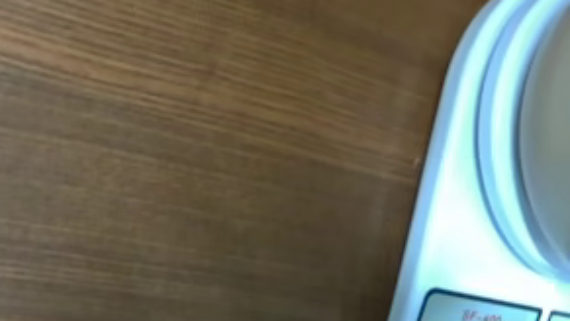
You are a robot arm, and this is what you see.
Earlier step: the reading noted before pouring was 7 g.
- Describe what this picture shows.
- A close view of a brown wood-grain surface with part of a white digital kitchen scale at the right edge.
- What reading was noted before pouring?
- 7 g
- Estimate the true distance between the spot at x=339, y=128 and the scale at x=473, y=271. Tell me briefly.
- Looks like 8.2 cm.
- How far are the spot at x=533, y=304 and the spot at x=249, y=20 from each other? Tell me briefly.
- The distance is about 17.6 cm.
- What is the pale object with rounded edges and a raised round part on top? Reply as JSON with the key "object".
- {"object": "kitchen scale"}
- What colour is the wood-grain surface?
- The wood-grain surface is brown.
